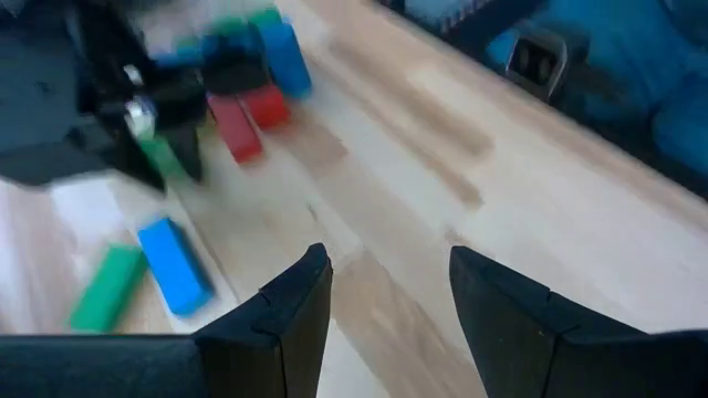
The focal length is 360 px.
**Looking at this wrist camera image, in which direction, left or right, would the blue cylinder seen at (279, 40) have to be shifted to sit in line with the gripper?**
Right

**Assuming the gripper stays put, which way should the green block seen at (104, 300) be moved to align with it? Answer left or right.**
Right

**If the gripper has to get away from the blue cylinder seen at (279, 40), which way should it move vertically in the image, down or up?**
Down

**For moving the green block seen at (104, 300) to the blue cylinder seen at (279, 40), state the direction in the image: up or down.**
Up

